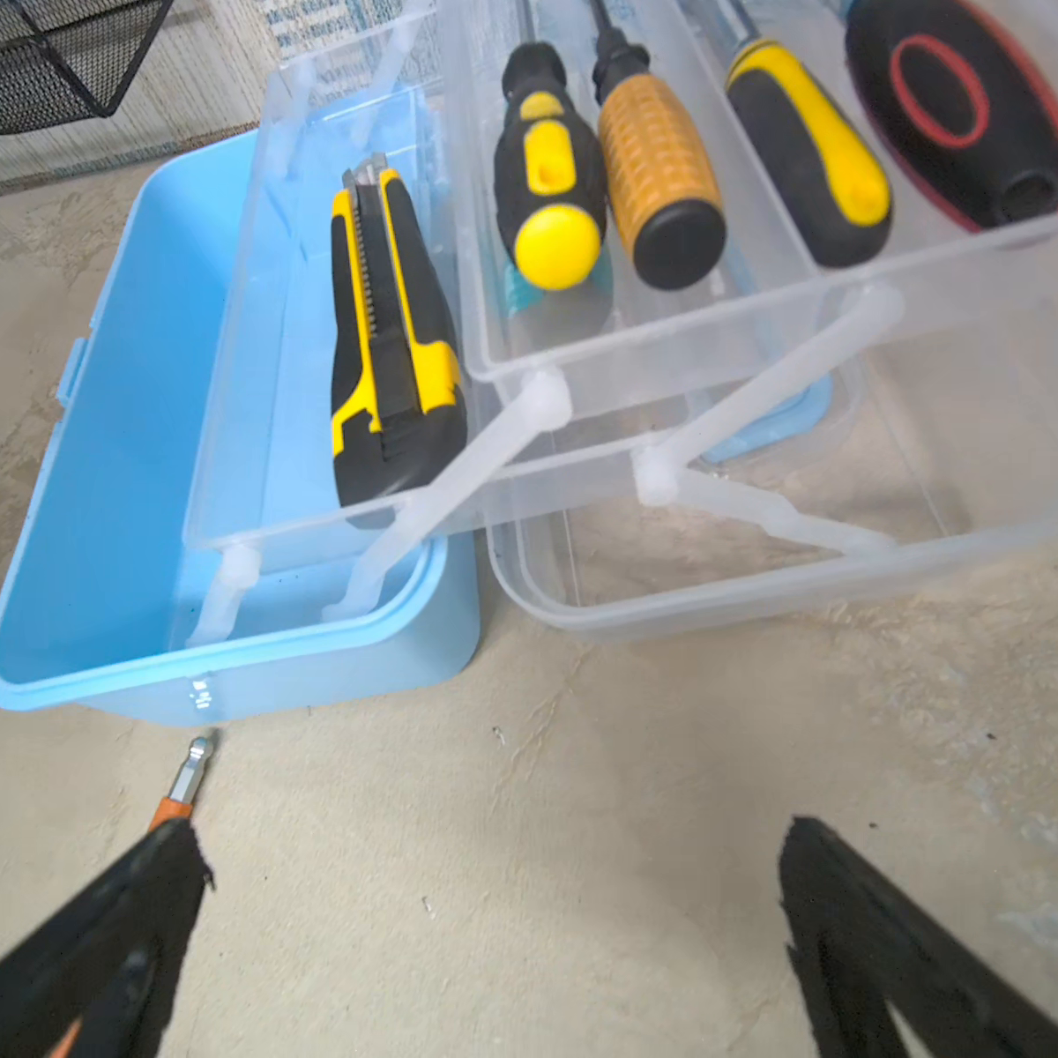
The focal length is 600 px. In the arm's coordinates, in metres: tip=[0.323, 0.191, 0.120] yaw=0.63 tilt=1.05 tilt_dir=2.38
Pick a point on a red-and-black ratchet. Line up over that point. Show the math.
Red-and-black ratchet: at (961, 100)
Going straight down, the gripper lands at: (586, 887)
Gap right in the image ≈ 0.103 m
Gap up in the image ≈ 0.119 m
Image right, in the arm's axes = (cos(yaw), sin(yaw)) = (cos(0.63), sin(0.63)) = (0.808, 0.589)
Image up, in the arm's axes = (-sin(yaw), cos(yaw)) = (-0.589, 0.808)
Move = gap right · image right + gap up · image up = 0.103 · (0.808, 0.589) + 0.119 · (-0.589, 0.808) = (0.013, 0.157) m
Target = tip + move = (0.323, 0.191) + (0.013, 0.157) = (0.336, 0.348) m
Length of the move = √(0.013² + 0.157²) = 0.158 m
Lined up before the move (within 0.02 m)? 0.158 ≥ 0.02, so no
